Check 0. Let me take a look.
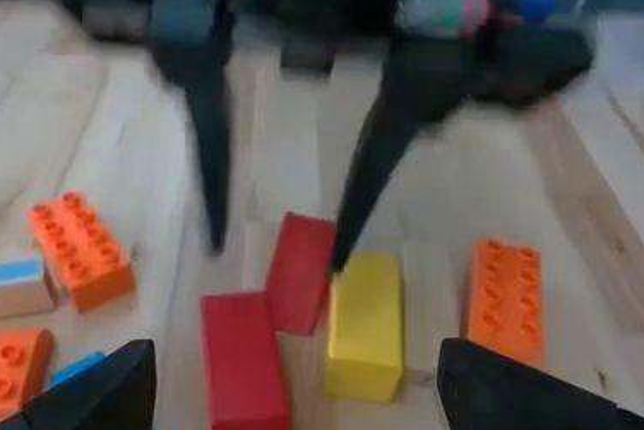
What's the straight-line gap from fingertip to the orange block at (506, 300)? Looks like 178mm.
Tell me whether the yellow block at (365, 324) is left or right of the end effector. Right, I think.
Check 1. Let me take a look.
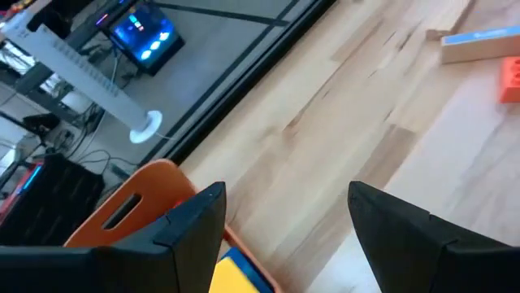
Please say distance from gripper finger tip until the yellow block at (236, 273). Roughly 96mm.
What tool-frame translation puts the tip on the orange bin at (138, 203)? The orange bin at (138, 203) is 138mm left, 90mm down and 137mm forward.
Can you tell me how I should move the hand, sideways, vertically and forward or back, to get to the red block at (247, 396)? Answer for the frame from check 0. Move 9mm left, 62mm down and 85mm forward.
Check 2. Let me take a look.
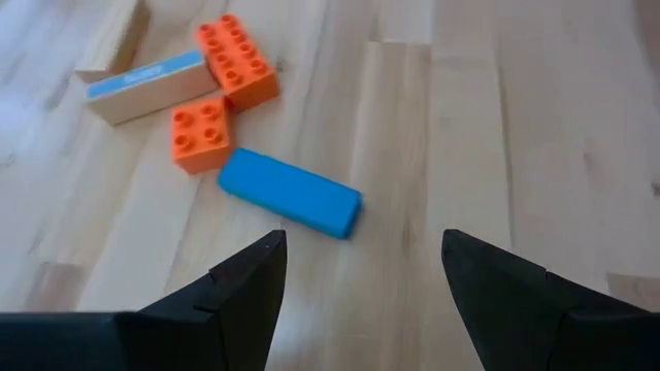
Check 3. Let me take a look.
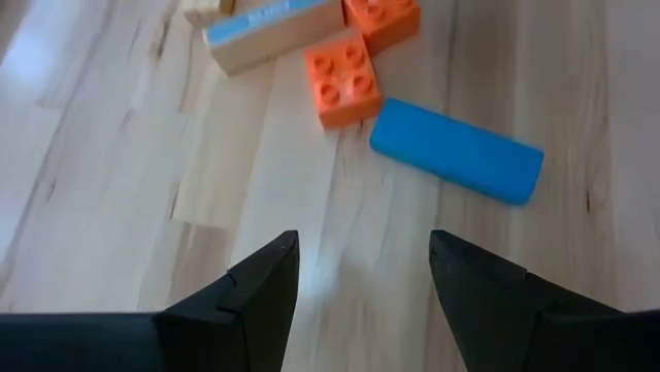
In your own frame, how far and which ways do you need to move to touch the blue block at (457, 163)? 46mm right, 15mm up and 49mm forward, relative to the hand.
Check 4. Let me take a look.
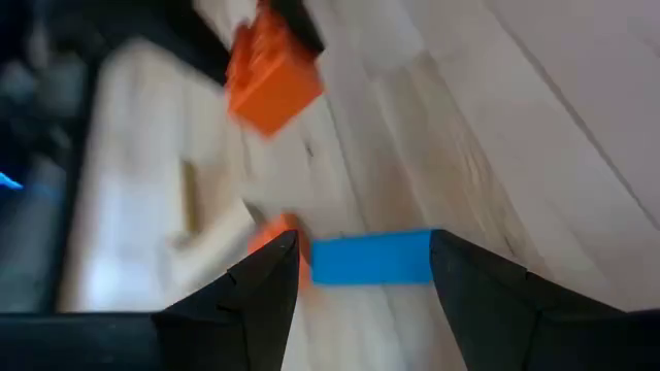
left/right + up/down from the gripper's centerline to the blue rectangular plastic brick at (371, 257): That's 10mm right and 38mm down.
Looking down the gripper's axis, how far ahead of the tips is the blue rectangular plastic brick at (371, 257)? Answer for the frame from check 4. 54mm from the fingertips.
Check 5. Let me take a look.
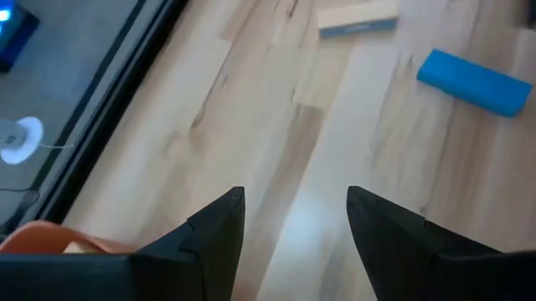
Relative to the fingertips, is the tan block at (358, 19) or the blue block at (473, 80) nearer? It's the blue block.
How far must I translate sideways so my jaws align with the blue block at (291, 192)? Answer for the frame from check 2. I'd say 32mm left.
